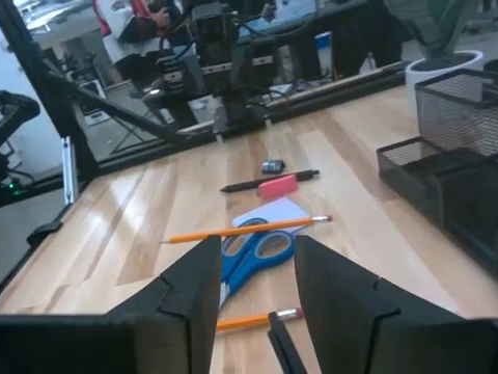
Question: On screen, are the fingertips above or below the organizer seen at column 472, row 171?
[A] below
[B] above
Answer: A

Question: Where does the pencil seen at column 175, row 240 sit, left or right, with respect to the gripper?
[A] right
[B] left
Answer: B

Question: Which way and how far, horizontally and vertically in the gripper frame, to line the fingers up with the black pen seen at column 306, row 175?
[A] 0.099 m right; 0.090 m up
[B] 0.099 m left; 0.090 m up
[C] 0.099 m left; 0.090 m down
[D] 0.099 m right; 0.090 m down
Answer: D

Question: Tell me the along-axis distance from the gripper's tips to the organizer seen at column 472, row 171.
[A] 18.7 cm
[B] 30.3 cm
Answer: A

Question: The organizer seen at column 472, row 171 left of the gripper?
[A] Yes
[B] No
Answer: B

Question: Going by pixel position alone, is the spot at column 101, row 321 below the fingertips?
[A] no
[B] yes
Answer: B

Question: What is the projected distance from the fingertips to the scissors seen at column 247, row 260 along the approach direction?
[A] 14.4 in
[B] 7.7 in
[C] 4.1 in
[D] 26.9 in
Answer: B

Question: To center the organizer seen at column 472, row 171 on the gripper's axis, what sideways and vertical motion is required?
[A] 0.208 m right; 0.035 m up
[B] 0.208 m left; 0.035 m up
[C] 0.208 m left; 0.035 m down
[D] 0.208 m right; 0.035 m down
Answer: D

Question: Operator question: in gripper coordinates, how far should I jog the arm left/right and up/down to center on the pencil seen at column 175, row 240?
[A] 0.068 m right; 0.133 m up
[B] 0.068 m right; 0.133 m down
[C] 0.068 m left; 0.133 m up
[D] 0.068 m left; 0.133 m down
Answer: D

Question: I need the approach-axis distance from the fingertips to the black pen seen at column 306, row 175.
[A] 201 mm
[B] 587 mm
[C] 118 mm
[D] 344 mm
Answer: D

